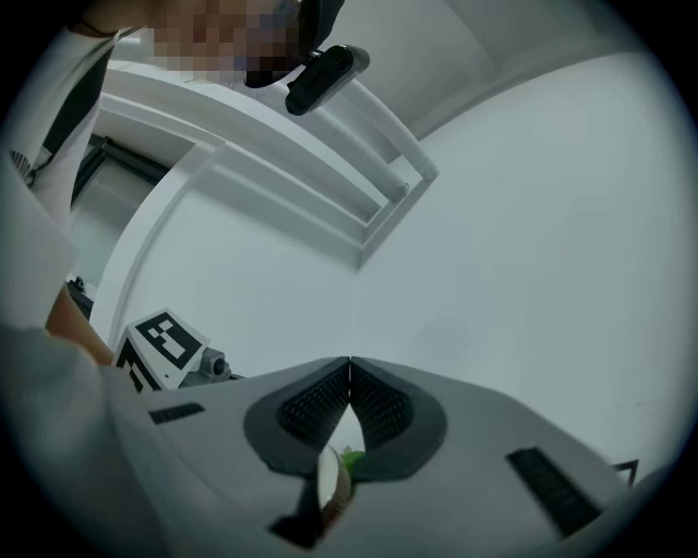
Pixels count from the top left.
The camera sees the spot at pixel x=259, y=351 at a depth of 52.3 cm.
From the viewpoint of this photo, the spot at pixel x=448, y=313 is 42.0 cm away.
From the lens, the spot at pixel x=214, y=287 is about 48.0 cm away.
